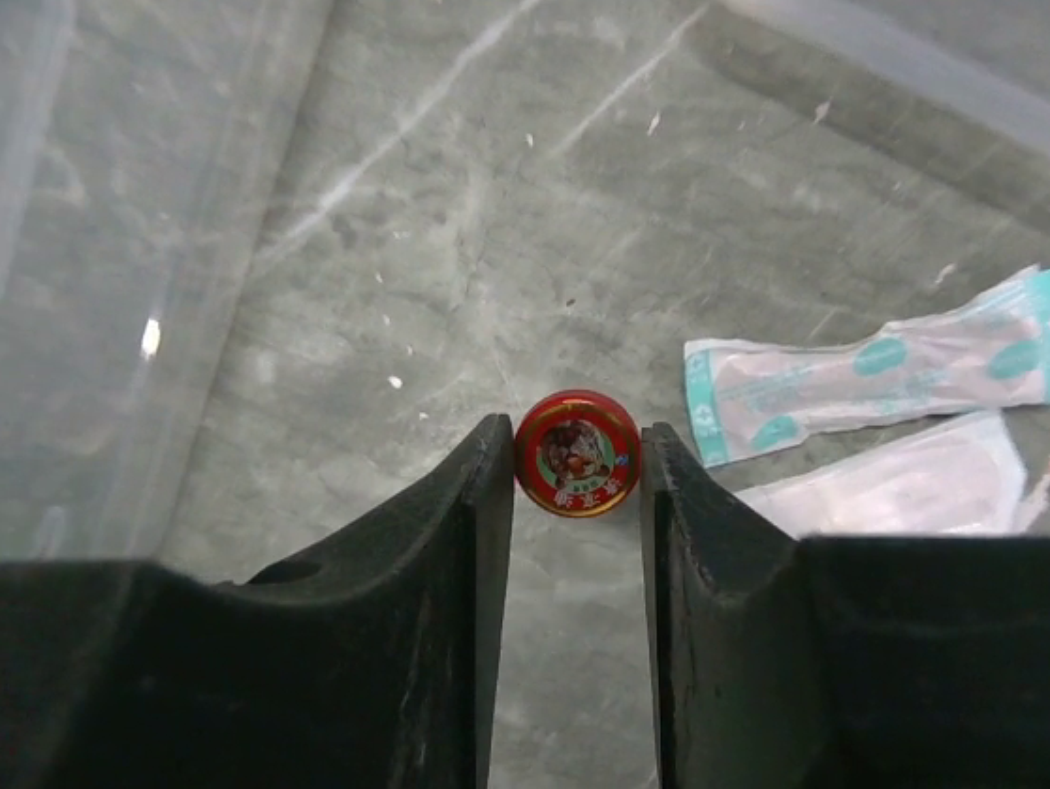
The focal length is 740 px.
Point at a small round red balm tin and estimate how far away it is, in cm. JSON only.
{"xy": [578, 449], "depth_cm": 14.9}
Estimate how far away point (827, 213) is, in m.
0.17
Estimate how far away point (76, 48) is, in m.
0.18
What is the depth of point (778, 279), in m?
0.17
